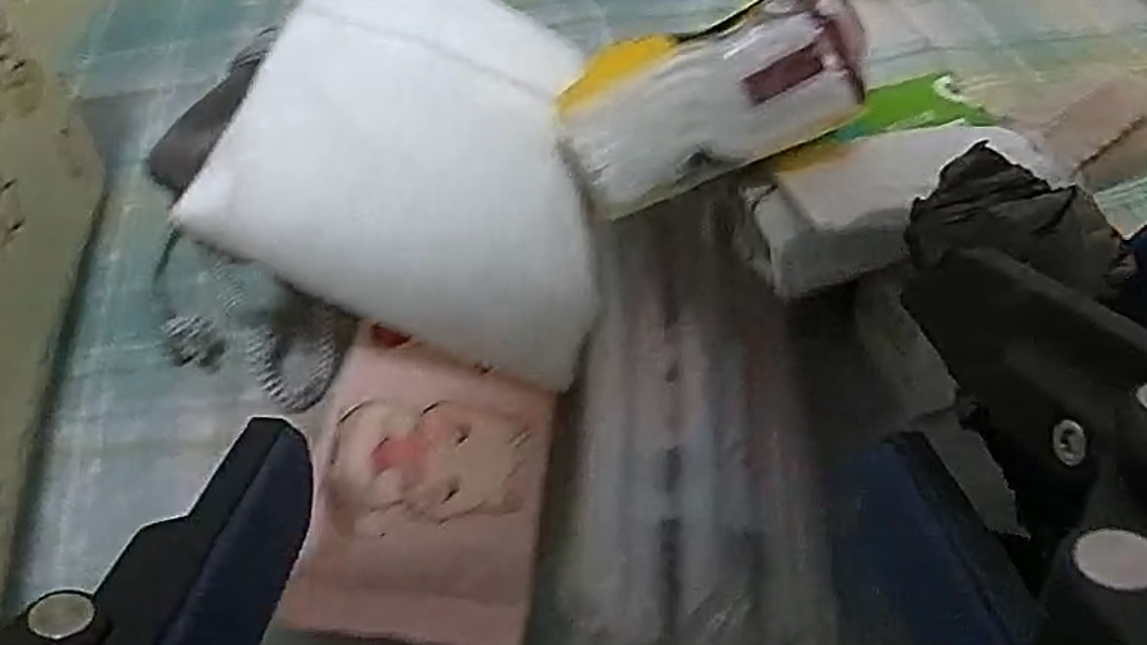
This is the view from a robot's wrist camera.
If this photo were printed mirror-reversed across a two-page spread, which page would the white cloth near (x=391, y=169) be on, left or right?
right

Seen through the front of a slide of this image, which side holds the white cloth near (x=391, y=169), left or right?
left

